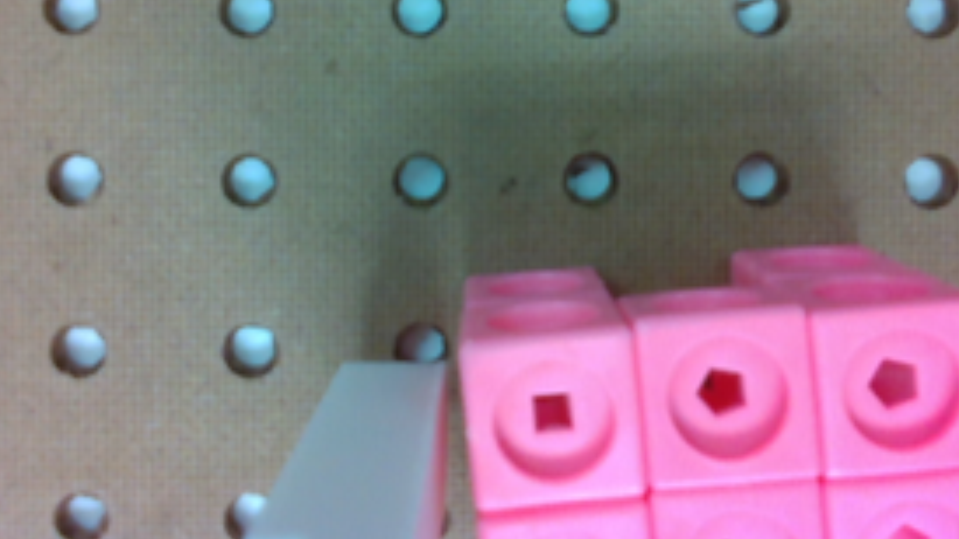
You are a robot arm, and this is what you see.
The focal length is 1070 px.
- A box must be placed so both the pink block at column 722, row 362 and the small bright-pink plastic building brick at column 547, row 372 are to its right in the image. Which one should it sit just beside, the pink block at column 722, row 362 or the small bright-pink plastic building brick at column 547, row 372?
- the small bright-pink plastic building brick
- When the small bright-pink plastic building brick at column 547, row 372 is pulled away from the pink block at column 722, row 362, which side of the small bright-pink plastic building brick at column 547, row 372 goes first, left or right?
- left
